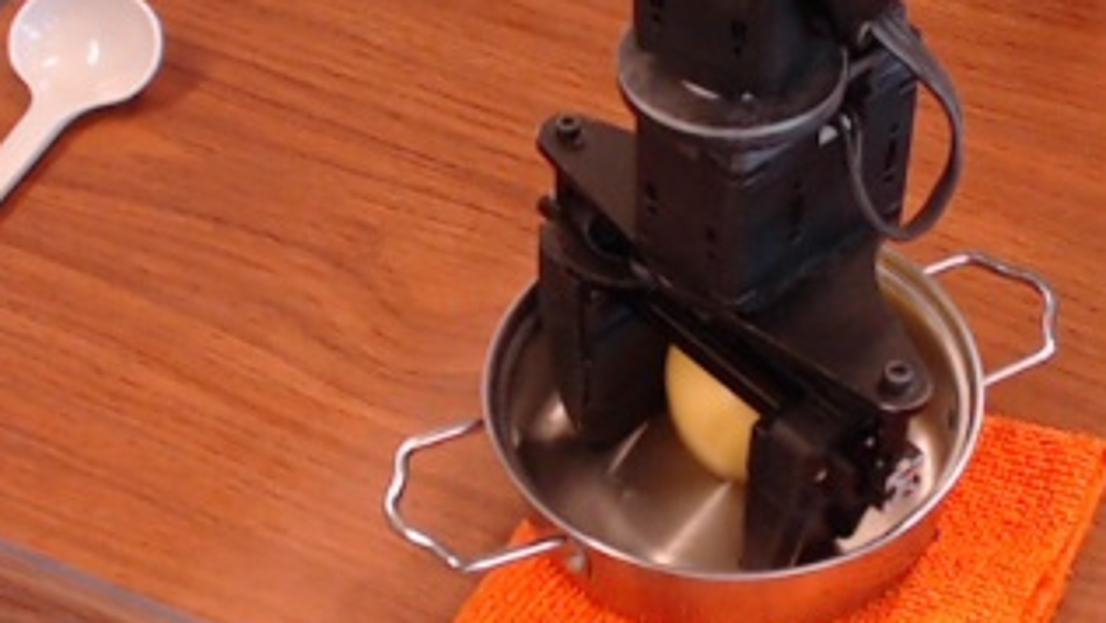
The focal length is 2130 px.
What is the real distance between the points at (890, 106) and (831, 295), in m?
0.04
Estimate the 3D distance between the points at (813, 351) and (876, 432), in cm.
1.8
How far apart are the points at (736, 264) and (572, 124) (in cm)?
6.2
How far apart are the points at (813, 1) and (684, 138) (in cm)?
3.1
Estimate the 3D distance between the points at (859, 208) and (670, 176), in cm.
3.9
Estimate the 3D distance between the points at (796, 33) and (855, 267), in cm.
5.9
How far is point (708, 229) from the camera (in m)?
0.38
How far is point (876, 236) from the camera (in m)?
0.40
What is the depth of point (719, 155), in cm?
36.4
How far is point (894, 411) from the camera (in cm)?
37.1
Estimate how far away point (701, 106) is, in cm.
35.7
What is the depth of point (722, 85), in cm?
35.7
